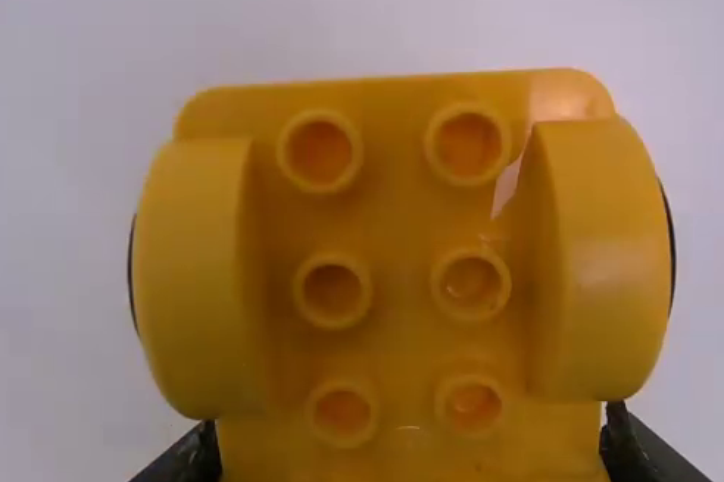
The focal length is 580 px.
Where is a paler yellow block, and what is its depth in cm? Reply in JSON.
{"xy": [402, 279], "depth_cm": 7.4}
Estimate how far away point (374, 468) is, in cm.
7.8
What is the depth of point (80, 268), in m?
0.187
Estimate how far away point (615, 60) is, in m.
0.165
